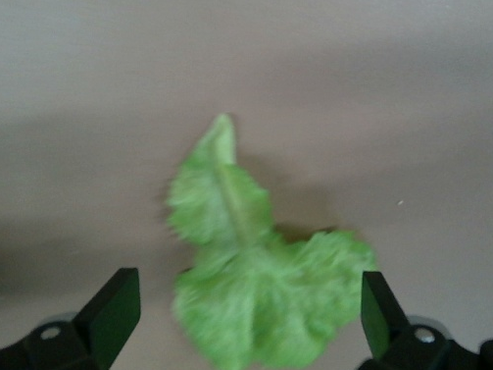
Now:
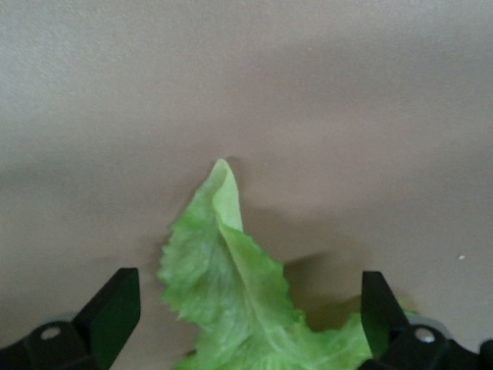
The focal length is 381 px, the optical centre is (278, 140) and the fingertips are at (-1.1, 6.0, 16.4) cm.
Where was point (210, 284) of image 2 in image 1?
[207, 211]
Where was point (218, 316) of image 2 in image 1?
[212, 237]
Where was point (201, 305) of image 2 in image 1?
[200, 228]
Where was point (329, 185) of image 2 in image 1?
[304, 140]
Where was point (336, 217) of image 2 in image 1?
[308, 166]
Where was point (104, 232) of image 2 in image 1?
[125, 168]
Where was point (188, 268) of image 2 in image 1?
[191, 198]
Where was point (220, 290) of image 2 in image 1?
[215, 216]
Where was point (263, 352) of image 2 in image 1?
[244, 269]
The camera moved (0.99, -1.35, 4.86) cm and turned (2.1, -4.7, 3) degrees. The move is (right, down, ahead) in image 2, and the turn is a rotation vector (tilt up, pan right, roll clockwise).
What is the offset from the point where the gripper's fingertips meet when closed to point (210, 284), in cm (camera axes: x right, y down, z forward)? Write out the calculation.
Match in image 1: (207, 211)
Lens distortion: small
Without the rotation = (207, 211) rotated by (-2.1, 4.7, -3) degrees = (243, 227)
Shift in y = 227 − 284 = -57 px
Pixels from centre = 227 − 140 = 87 px
Depth = (focal length × move down − pixels from centre × move ahead) ÷ shift = (381 × (-1.35) − 87 × 4.86) ÷ (-57) = (-514.35 − 422.82) ÷ (-57) = -937.17 ÷ (-57) = 16.4 cm
Right of the camera = (x − centre x) × depth ÷ focal length = (210 − 278) × 16.4 ÷ 381 = -2.9 cm
Down from the camera = (y − centre y) × depth ÷ focal length = (284 − 140) × 16.4 ÷ 381 = 6.2 cm
Offset = (right, down, depth) − fingertips = (-2.9, 6.2, 16.4) − (-1.1, 6.0, 16.4) = (-1.8, 0.2, 0.0) cm
Would closing now pinch that exact spot? yes
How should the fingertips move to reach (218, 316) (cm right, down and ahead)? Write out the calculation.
Match in image 1: (212, 237)
Lens distortion: small
Without the rotation = (212, 237) rotated by (-2.1, 4.7, -3) degrees = (249, 253)
Shift in y = 253 − 316 = -63 px
Pixels from centre = 253 − 140 = 113 px
Depth = (focal length × move down − pixels from centre × move ahead) ÷ shift = (381 × (-1.35) − 113 × 4.86) ÷ (-63) = (-514.35 − 549.18) ÷ (-63) = -1063.53 ÷ (-63) = 16.9 cm
Right of the camera = (x − centre x) × depth ÷ focal length = (218 − 278) × 16.9 ÷ 381 = -2.7 cm
Down from the camera = (y − centre y) × depth ÷ focal length = (316 − 140) × 16.9 ÷ 381 = 7.8 cm
Offset = (right, down, depth) − fingertips = (-2.7, 7.8, 16.9) − (-1.1, 6.0, 16.4) = (-1.6, 1.8, 0.5) cm
Would closing now pinch that exact spot? no
